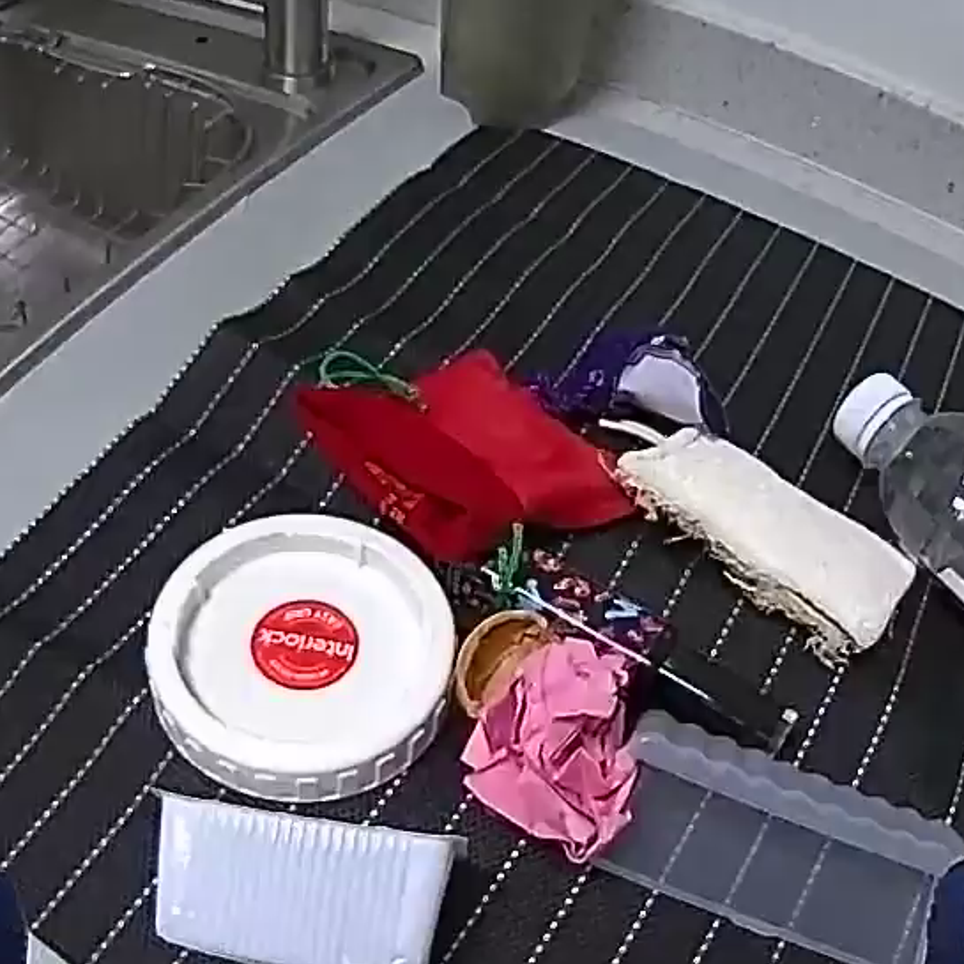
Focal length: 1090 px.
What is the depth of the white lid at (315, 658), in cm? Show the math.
Actual size ≈ 9.1 cm
Opposite edges: (147, 658), (451, 658)
Size in the image = 451 − 147 = 304 px
Distance = focal length × actual size / size in the image = 1090 × 9.1 / 304 = 32.6 cm
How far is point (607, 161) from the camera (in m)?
0.523
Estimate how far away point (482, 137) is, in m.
0.528
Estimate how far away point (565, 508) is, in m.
0.357
